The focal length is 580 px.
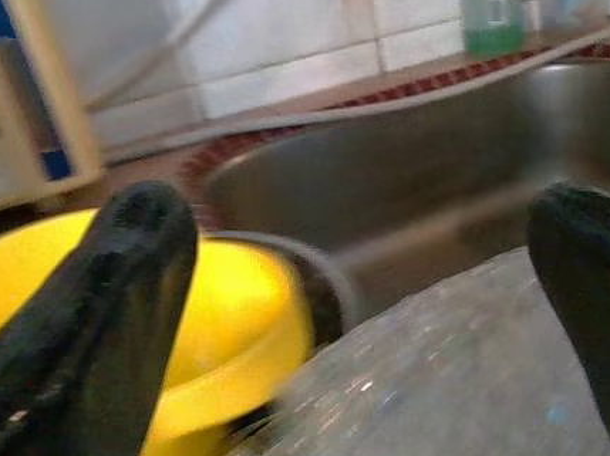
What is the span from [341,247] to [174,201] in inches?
16.81

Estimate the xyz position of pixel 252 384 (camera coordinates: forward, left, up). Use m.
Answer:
(0.133, 0.012, -0.035)

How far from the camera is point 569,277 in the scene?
0.09 metres

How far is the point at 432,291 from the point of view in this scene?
0.15m

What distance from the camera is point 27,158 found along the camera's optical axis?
0.34m

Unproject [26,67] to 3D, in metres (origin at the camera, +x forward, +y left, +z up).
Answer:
(0.329, 0.157, 0.091)

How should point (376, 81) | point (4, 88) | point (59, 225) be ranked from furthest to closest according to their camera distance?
point (376, 81) > point (4, 88) > point (59, 225)

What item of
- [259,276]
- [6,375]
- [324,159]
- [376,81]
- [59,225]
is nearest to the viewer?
[6,375]

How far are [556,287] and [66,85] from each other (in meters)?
0.33

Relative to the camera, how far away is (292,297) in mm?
148

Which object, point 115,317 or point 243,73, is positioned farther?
point 243,73

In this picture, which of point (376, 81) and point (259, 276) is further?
point (376, 81)

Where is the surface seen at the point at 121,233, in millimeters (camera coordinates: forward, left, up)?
(80, 25, -1)

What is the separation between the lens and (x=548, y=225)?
0.10m

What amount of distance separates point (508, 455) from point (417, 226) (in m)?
0.43

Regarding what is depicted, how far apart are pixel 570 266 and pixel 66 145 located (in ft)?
1.07

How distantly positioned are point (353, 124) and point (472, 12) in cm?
18.3

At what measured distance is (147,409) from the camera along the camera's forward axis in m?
0.08

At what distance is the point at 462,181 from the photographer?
21.22 inches

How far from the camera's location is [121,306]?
71 mm

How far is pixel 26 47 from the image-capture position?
1.070 feet

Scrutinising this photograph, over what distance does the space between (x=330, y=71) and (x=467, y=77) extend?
0.13 m

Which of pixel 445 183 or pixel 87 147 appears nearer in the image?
pixel 87 147
